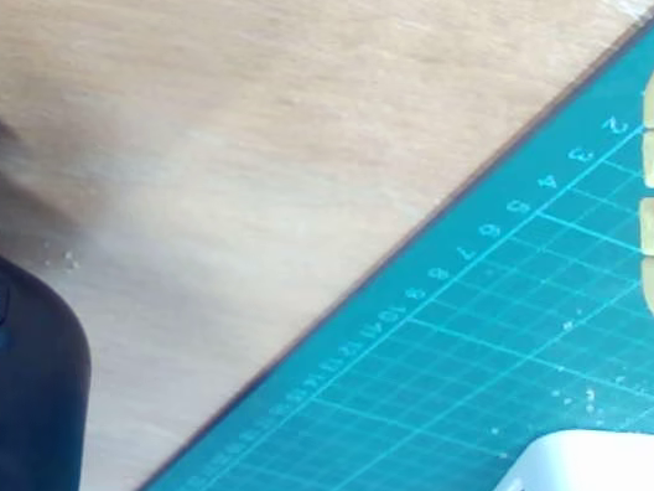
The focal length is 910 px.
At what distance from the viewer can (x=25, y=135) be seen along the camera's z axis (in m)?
0.294

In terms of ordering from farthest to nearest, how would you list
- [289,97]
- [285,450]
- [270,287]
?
[285,450] > [270,287] > [289,97]

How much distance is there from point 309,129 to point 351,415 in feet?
0.587

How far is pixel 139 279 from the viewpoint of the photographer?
1.171 feet

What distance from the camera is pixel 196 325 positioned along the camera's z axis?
383mm

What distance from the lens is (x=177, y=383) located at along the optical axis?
0.416 metres

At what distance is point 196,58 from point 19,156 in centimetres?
7.4

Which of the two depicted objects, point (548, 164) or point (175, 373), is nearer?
point (548, 164)

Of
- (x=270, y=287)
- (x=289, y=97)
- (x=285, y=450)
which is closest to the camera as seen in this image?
(x=289, y=97)

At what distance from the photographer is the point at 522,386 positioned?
0.422 meters

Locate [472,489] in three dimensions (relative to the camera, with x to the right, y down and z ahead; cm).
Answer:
(7.1, 12.1, 49.7)

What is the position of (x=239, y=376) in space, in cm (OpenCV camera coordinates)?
(-3.7, 5.8, 41.4)

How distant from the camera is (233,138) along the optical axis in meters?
0.301

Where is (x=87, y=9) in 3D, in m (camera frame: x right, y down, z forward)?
(-0.067, -0.068, 0.258)

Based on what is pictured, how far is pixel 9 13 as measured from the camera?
25.6 centimetres

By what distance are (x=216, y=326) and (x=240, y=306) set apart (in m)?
0.017

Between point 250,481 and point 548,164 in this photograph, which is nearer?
point 548,164

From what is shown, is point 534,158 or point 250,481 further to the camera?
point 250,481

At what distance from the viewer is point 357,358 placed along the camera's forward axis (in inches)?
15.81

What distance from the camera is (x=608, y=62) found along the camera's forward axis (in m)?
0.288

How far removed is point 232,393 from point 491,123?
185 millimetres

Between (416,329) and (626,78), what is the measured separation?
0.442 feet

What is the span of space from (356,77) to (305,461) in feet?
0.800
